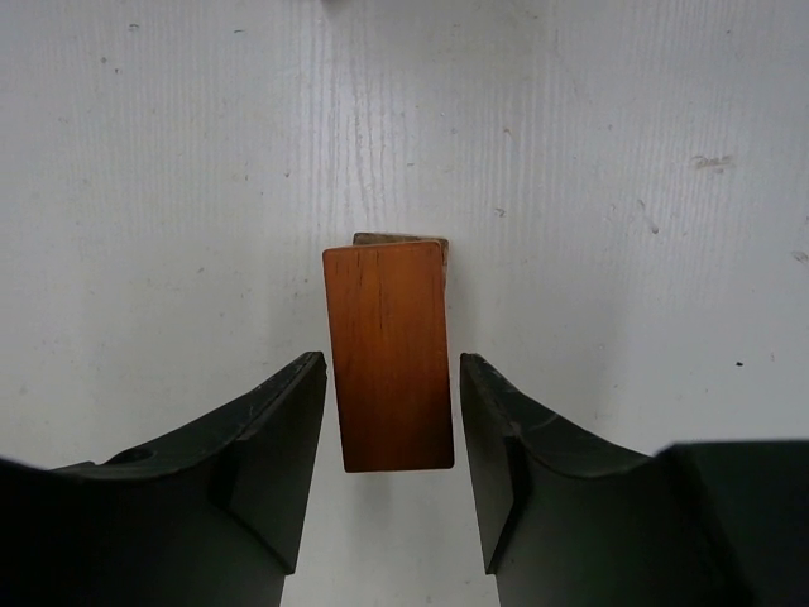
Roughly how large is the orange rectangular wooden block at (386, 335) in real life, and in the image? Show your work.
True span ≈ 5.8 cm
Edge pixels: (382, 245), (394, 469)
Apparent span = √((394 - 382)² + (469 - 245)²) = 224 px
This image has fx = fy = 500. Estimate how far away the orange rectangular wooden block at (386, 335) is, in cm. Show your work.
Distance = focal length × true span / apparent span = 500 × 5.8 / 224 = 12.9 cm
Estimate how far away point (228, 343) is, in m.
0.22
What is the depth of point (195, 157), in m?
0.21
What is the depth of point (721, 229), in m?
0.20
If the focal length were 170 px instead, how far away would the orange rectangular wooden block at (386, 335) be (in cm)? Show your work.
Distance = focal length × true span / apparent span = 170 × 5.8 / 224 = 4.4 cm
